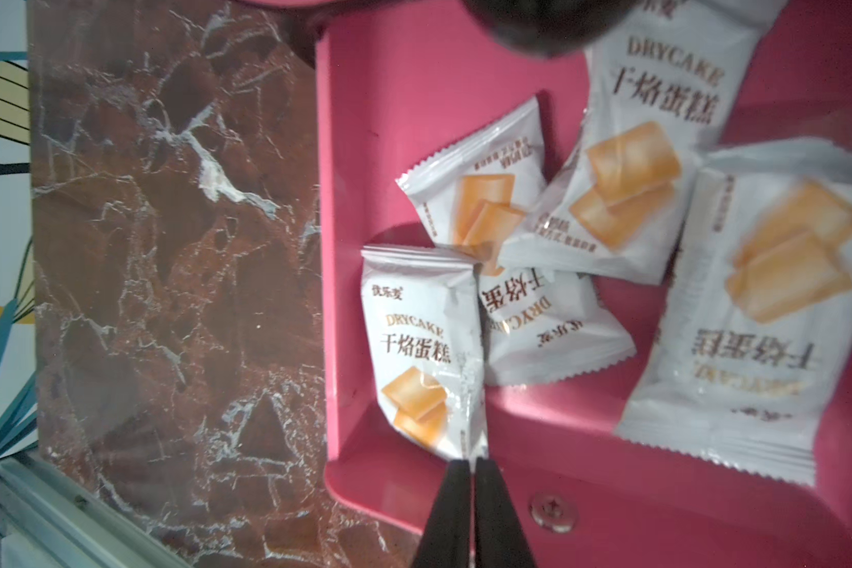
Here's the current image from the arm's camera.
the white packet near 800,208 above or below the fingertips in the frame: Above.
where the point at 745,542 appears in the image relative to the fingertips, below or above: Below.
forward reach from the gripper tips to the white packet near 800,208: 1.8 cm.
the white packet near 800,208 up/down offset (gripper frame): Up 6.5 cm.
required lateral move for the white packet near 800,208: Right.
